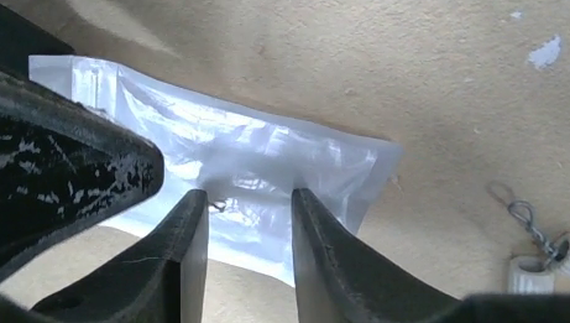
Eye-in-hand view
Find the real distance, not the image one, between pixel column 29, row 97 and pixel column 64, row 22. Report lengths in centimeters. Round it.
7 cm
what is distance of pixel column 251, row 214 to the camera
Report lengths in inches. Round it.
6 in
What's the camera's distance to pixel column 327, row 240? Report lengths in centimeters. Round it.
10 cm
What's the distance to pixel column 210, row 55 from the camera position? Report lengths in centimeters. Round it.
14 cm
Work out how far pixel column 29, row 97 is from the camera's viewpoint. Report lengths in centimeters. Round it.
8 cm
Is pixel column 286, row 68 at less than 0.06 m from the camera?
no
